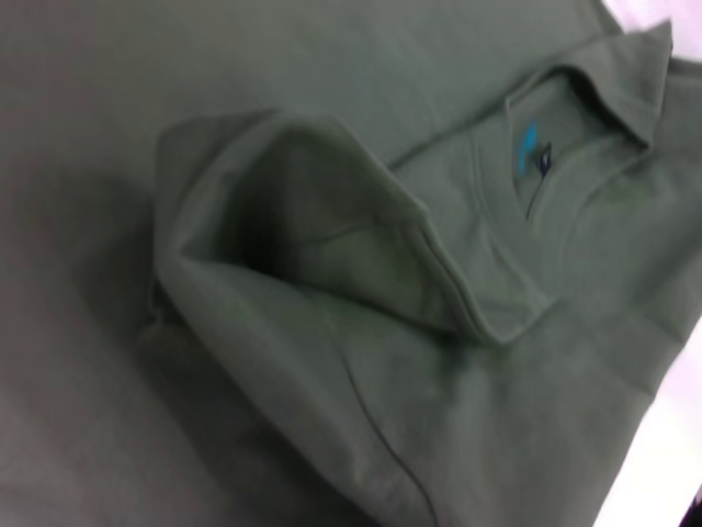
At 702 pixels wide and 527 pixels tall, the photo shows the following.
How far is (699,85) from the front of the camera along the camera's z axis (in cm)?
60.3

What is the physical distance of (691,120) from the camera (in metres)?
0.58
